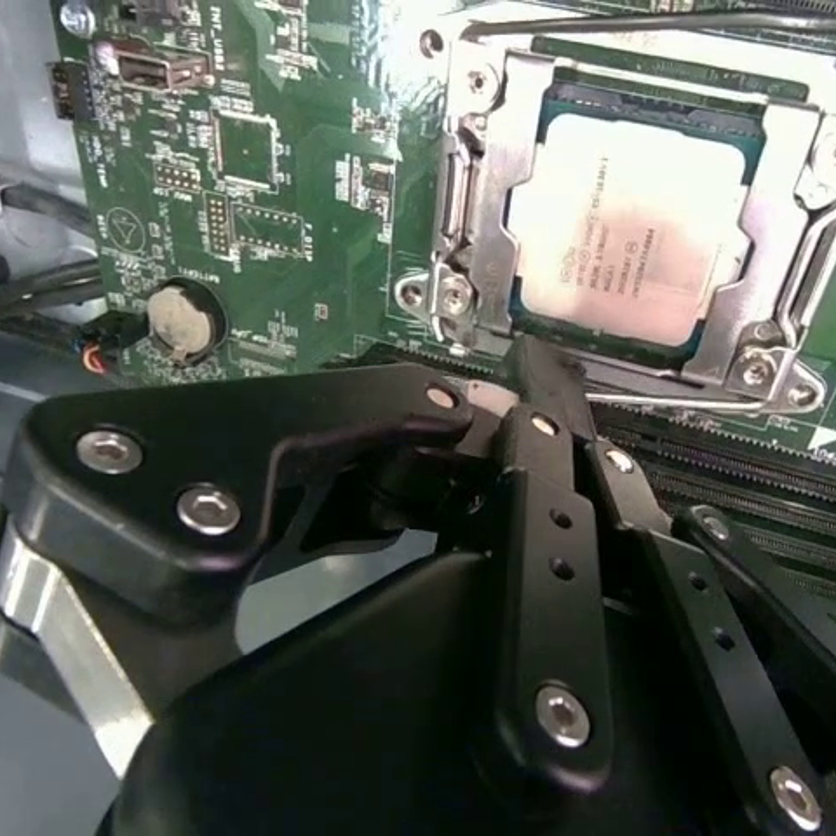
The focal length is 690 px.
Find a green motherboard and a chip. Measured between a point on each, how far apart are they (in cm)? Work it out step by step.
Green motherboard: at (258, 138), depth ≈ 16.3 cm
Chip: at (629, 242), depth ≈ 14.3 cm
Offset in the image plane ≈ 8.9 cm
Depth offset = 16.3 - 14.3 = 2.0 cm
Total distance = sqrt(offset in the image plane^2 + depth offset^2) = sqrt(8.9^2 + 2.0^2) = 9.1 cm
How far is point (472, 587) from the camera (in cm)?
8.5
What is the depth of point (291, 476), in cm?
8.7
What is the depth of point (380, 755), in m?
0.061
